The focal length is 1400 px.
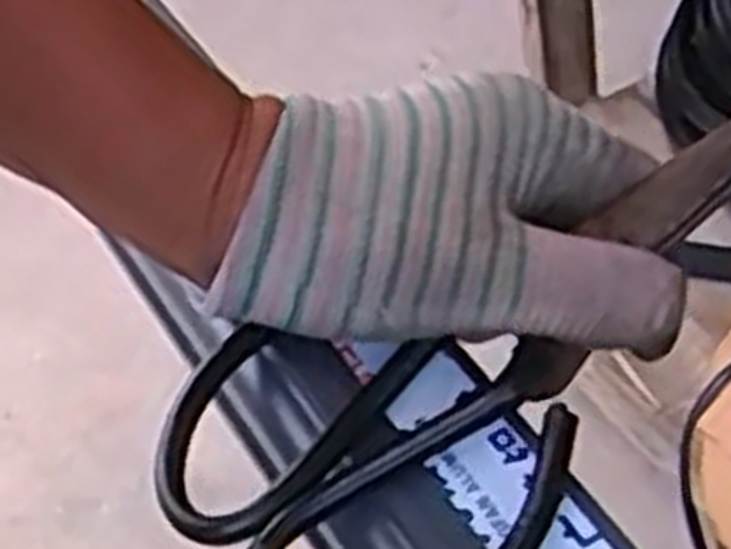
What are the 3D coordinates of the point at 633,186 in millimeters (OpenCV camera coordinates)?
(74, -24, 383)

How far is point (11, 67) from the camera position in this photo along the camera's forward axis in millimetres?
354

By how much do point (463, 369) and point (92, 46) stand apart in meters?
0.130

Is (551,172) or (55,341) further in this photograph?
(55,341)

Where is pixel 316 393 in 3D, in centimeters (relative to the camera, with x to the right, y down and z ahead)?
(-1.4, 3.3, 38.9)

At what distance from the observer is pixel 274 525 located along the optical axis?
364mm

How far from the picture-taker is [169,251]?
38.2cm

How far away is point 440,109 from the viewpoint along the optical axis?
375mm

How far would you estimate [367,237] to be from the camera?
14.05 inches

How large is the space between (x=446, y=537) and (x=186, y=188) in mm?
111

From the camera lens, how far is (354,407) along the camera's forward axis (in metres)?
0.380

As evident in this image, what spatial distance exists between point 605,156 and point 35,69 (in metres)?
0.150

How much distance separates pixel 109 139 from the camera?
0.363 metres

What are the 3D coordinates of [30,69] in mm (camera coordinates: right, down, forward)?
(-83, -50, 355)

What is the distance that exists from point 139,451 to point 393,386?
111.5cm

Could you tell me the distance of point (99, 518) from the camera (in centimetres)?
142.9

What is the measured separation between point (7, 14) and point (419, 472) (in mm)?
154

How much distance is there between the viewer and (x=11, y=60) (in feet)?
1.156

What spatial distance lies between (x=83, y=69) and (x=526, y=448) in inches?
5.86
